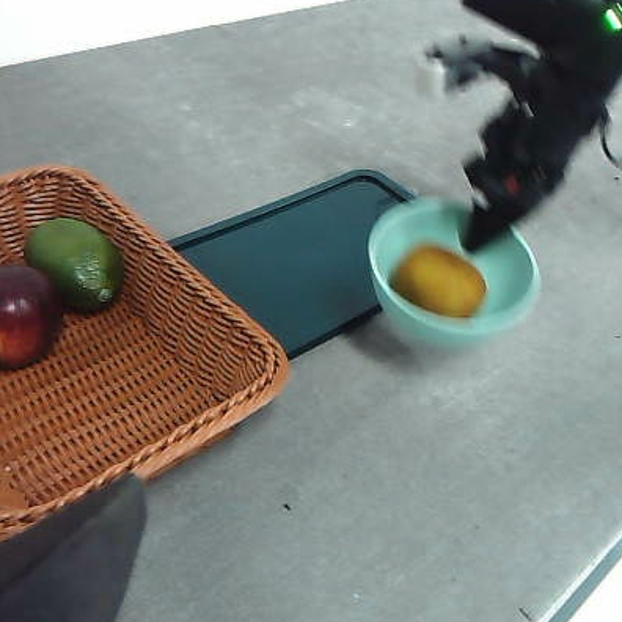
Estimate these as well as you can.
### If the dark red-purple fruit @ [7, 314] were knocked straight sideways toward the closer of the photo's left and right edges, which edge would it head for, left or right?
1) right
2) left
2

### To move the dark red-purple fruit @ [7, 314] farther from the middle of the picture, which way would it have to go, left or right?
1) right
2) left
2

